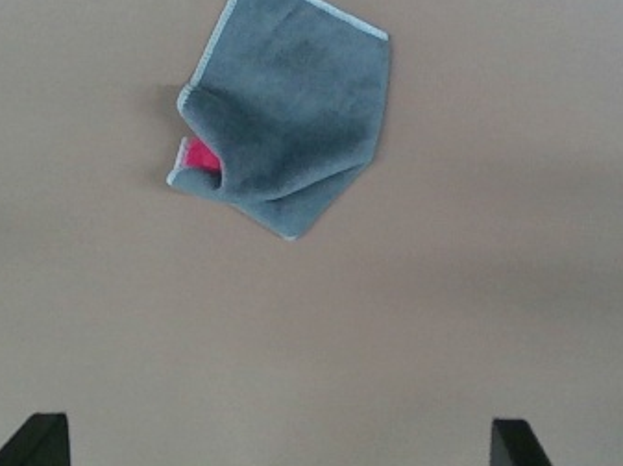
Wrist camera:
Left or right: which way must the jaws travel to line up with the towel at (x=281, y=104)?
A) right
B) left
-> B)
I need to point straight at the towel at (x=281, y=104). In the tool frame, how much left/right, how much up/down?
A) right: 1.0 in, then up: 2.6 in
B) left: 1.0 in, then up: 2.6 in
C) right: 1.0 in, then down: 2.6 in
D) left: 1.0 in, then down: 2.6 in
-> B)
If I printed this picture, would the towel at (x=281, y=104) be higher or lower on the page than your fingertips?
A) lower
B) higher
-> B)
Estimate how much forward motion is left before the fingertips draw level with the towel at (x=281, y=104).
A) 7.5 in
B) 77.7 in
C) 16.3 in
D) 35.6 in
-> C)
